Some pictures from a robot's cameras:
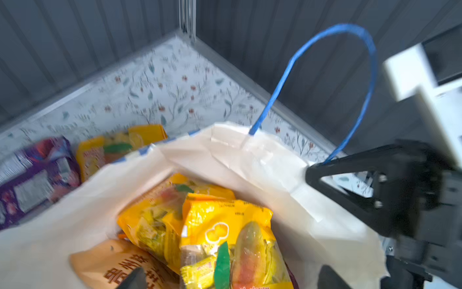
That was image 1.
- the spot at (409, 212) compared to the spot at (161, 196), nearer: spot at (409, 212)
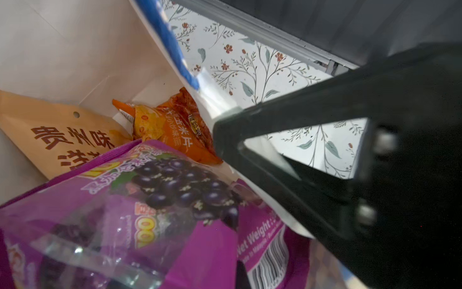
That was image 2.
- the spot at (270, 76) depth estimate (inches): 15
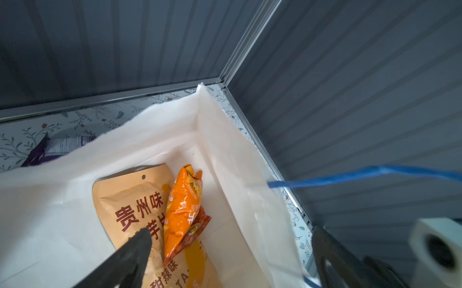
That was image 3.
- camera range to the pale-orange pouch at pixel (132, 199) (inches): 10
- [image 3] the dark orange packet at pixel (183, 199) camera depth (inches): 10
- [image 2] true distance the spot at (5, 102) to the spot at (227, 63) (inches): 12
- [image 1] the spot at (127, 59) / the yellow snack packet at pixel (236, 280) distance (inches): 24
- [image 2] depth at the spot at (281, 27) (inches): 18
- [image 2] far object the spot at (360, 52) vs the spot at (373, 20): spot at (360, 52)
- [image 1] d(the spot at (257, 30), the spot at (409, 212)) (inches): 22
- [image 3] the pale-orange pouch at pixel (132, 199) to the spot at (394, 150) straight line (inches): 24
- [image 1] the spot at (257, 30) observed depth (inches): 24
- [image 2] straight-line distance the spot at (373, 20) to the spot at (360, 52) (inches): 3
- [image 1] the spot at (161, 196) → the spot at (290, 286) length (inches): 8
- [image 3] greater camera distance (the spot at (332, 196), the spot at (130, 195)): spot at (332, 196)
